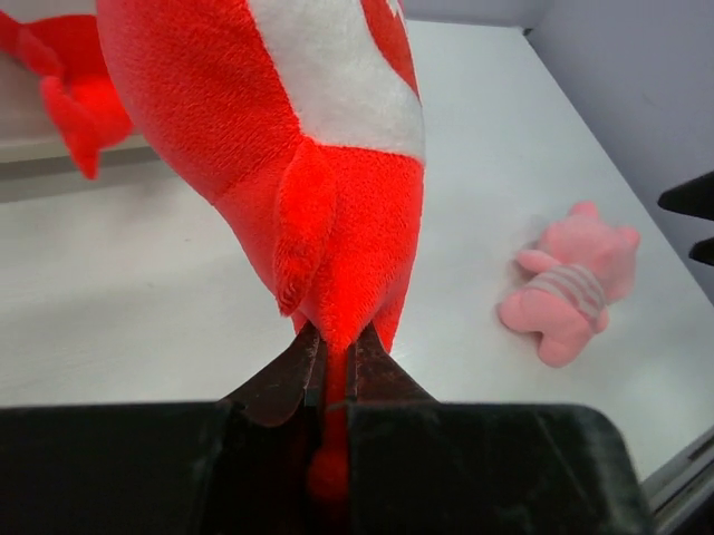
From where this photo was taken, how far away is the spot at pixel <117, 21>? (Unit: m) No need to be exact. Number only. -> 0.10
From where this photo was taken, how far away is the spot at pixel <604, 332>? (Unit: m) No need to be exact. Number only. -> 0.53
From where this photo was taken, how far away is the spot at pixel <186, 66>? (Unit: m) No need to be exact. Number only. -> 0.11
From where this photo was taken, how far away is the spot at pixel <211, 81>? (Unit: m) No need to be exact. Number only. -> 0.11
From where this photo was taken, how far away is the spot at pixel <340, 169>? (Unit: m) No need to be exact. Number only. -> 0.12
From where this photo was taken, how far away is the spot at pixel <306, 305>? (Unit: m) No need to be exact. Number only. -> 0.12
